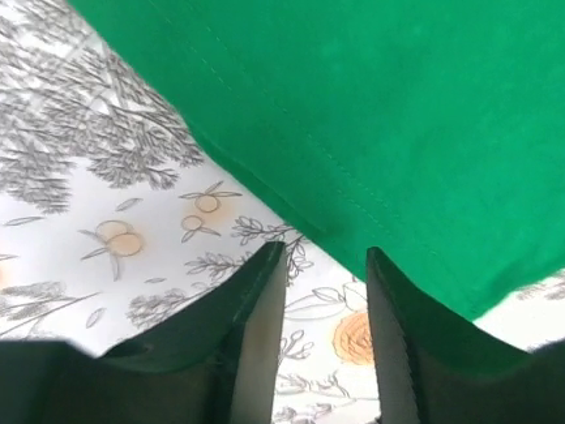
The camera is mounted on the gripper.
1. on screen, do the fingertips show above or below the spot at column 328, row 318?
The fingertips appear above the spot at column 328, row 318 in the photo.
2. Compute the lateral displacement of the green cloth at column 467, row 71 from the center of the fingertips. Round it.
Just about 4 cm right.
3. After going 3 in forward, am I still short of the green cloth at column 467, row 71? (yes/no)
No.
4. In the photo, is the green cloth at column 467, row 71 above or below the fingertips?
The green cloth at column 467, row 71 appears above the fingertips in the photo.
